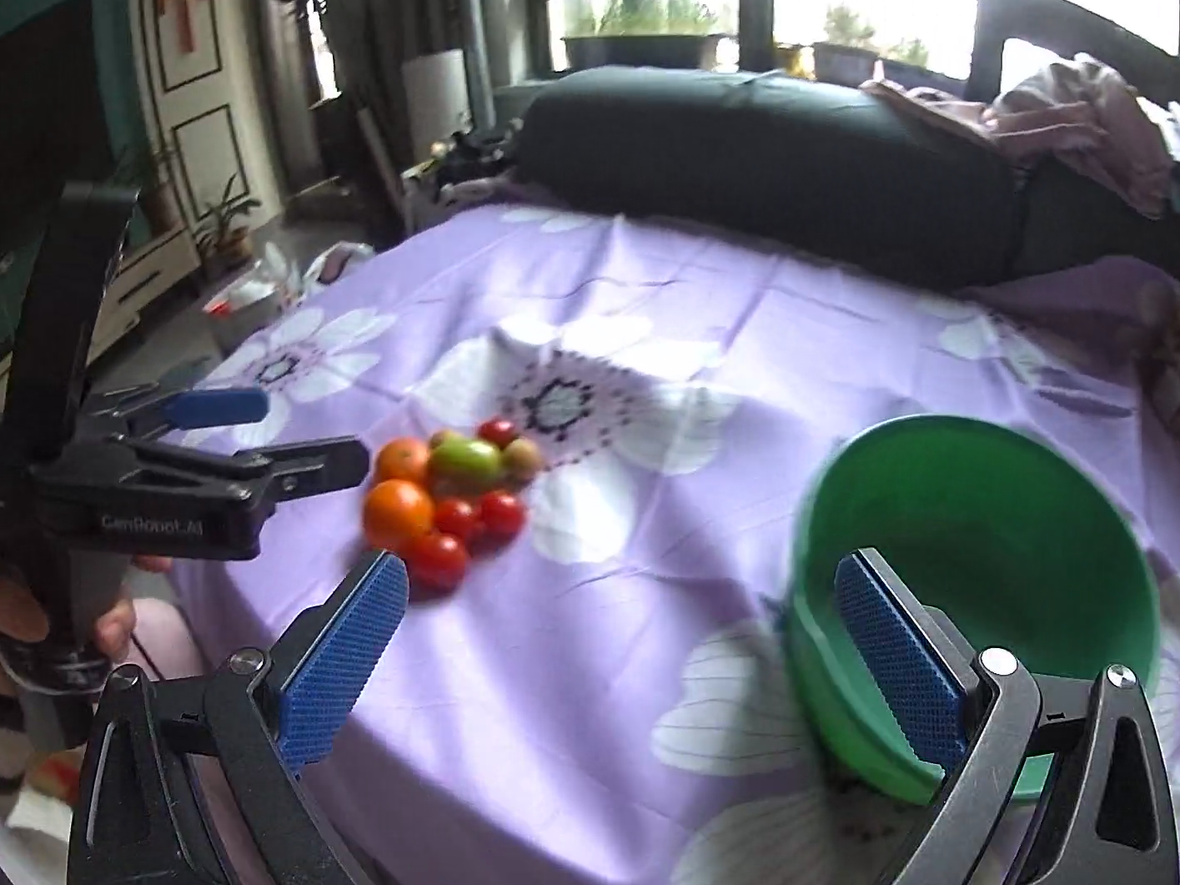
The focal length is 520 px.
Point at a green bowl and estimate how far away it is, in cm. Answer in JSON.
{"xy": [981, 517], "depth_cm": 24.7}
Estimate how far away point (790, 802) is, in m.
0.150
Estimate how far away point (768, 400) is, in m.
0.331
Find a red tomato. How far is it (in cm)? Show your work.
Location: (503, 514)
Opposite edges: (483, 495), (519, 531)
Span in the image = sqrt((519 - 483)^2 + (531 - 495)^2) = 51 px
True span: about 3.0 cm
Distance = focal length * true span / span in the image = 520 * 3.0 / 51 = 30.6 cm
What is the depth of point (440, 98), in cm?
108.0
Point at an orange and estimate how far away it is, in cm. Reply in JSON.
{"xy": [397, 510], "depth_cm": 26.0}
